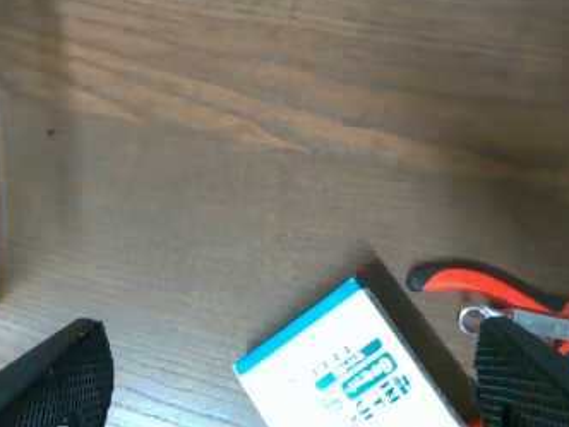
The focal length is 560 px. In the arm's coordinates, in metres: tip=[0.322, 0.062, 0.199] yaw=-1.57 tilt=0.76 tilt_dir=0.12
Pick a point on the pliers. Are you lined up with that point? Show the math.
Pliers: pixel (443, 275)
Where the gripper would land if lowered straight down: (327, 352)
Gap right in the image ~ 0.060 m
Gap up in the image ~ 0.038 m
Image right, in the arm's axes = (cos(yaw), sin(yaw)) = (cos(-1.57), sin(-1.57)) = (0.001, -1.000)
Image up, in the arm's axes = (-sin(yaw), cos(yaw)) = (1.000, 0.001)
Move = gap right * image right + gap up * image up = 0.060 * (0.001, -1.000) + 0.038 * (1.000, 0.001) = (0.038, -0.060) m
Target = tip + move = (0.322, 0.062) + (0.038, -0.060) = (0.360, 0.002) m
Distance to move = sqrt(0.038**2 + (-0.060)**2) = 0.071 m
Lined up (within 0.02 m)? 0.071 >= 0.02, so no
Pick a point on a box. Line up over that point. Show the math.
Box: pixel (353, 408)
Where the gripper would land if lowered straight down: (327, 352)
Gap right in the image ~ 0.012 m
Gap up in the image ~ -0.025 m
Image right, in the arm's axes = (cos(yaw), sin(yaw)) = (cos(-1.57), sin(-1.57)) = (0.001, -1.000)
Image up, in the arm's axes = (-sin(yaw), cos(yaw)) = (1.000, 0.001)
Move = gap right * image right + gap up * image up = 0.012 * (0.001, -1.000) + (-0.025) * (1.000, 0.001) = (-0.025, -0.012) m
Target = tip + move = (0.322, 0.062) + (-0.025, -0.012) = (0.297, 0.050) m
Distance to move = sqrt((-0.025)**2 + (-0.012)**2) = 0.028 m
Lined up to begin with (within 0.02 m)? 0.028 >= 0.02, so no
